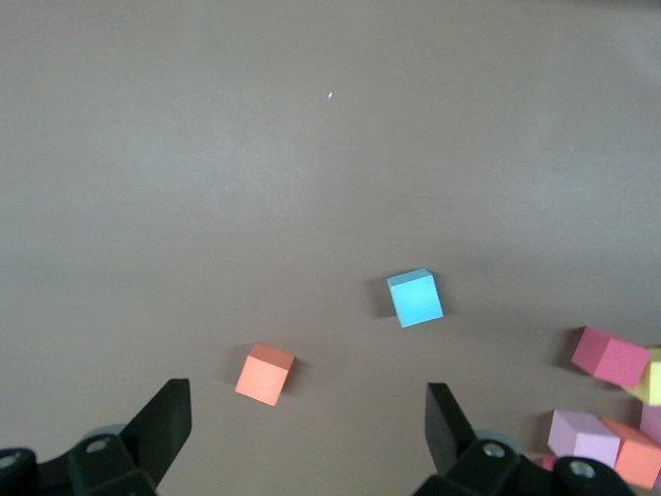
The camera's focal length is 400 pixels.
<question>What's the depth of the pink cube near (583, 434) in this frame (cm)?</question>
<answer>It's 56.2 centimeters away.</answer>
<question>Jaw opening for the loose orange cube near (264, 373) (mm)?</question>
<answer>About 64 millimeters across.</answer>
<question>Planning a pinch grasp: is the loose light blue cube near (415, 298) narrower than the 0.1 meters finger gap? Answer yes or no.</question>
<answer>yes</answer>
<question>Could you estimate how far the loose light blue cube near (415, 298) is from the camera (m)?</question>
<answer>0.552 meters or so.</answer>
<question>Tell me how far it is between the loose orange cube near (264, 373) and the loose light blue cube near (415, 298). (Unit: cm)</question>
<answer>approx 24.2 centimeters</answer>
